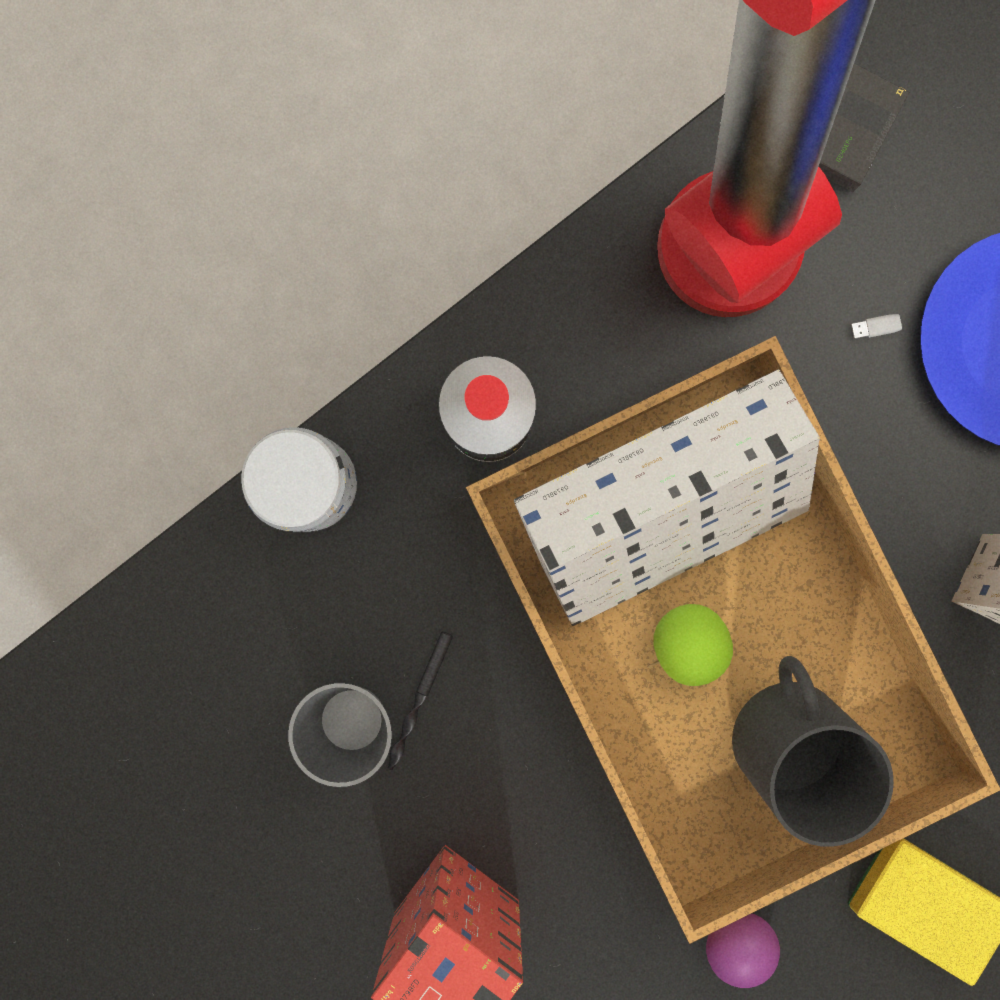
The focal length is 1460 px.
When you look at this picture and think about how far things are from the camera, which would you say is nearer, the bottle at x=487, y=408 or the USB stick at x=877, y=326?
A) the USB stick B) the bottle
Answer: B
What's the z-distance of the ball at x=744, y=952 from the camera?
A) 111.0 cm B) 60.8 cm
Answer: A
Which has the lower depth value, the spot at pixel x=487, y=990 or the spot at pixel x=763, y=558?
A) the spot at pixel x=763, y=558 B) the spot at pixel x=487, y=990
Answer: B
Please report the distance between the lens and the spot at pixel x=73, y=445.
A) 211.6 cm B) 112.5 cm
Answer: A
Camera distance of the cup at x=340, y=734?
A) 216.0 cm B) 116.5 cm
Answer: B
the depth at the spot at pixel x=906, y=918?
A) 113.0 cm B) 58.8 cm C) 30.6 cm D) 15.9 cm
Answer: A
